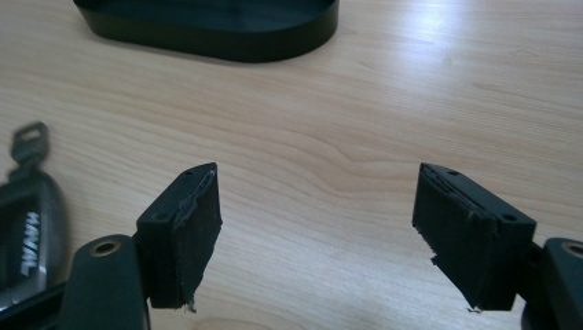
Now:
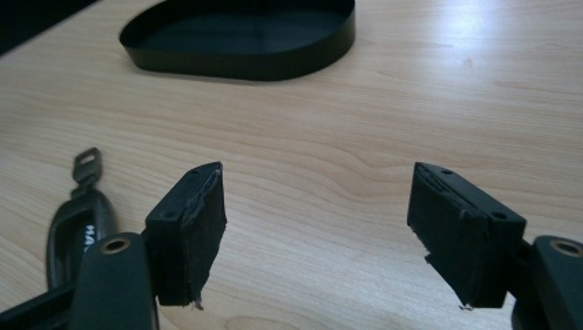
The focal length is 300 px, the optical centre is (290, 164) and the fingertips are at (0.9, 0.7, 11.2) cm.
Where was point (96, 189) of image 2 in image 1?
[41, 170]
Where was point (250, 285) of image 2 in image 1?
[223, 283]
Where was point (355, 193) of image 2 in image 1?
[336, 187]
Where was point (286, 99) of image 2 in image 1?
[264, 84]
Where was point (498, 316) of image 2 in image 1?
[477, 317]
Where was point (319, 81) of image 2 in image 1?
[299, 67]
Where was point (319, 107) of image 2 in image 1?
[299, 95]
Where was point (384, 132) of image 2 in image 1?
[366, 126]
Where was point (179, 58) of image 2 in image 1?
[145, 28]
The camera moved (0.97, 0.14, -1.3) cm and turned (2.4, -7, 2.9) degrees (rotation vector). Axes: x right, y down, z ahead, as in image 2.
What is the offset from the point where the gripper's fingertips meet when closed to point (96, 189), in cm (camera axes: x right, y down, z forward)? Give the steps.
Match in image 1: (41, 170)
Lens distortion: small
Corrected for the turn = (41, 170) rotated by (-2.4, 7, -2.9) degrees = (98, 192)
Disparity in y = 192 - 189 = 3 px, too small to triangulate
Estimated depth ≈ 21.6 cm
Right of the camera ≈ -14.2 cm
Down from the camera ≈ 1.8 cm
Offset = (right, down, depth) - fingertips = (-14.2, 1.8, 21.6) - (0.9, 0.7, 11.2) = (-15.1, 1.1, 10.4) cm
Between the fingers? no
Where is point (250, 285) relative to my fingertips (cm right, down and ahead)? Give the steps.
Match in image 1: (223, 283)
Lens distortion: small
Corrected for the turn = (223, 283) rotated by (-2.4, 7, -2.9) degrees = (266, 298)
Disparity in x = 266 - 250 = 16 px
Pixels from centre = 266 - 290 = -24 px
Depth = (focal length * move right - pixels from centre * move ahead) / disparity = (300 * 0.97 - (-24) * (-1.3)) / 16 = (291 - 31.2) / 16 = 259.8 / 16 = 16.2 cm
Right of the camera = (x - centre x) * depth / focal length = (250 - 290) * 16.2 / 300 = -2.2 cm
Down from the camera = (y - centre y) * depth / focal length = (285 - 164) * 16.2 / 300 = 6.5 cm
Offset = (right, down, depth) - fingertips = (-2.2, 6.5, 16.2) - (0.9, 0.7, 11.2) = (-3.1, 5.8, 5.0) cm
Between the fingers? no
